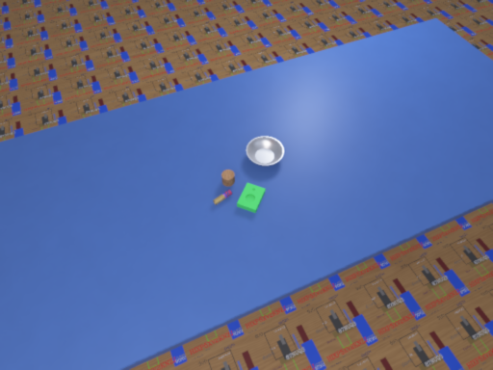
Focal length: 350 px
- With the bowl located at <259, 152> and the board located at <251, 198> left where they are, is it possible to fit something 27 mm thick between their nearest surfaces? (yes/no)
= yes
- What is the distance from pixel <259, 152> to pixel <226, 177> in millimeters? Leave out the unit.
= 132
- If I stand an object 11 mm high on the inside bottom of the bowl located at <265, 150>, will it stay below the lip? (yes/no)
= yes
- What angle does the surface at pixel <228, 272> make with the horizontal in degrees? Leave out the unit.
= 0
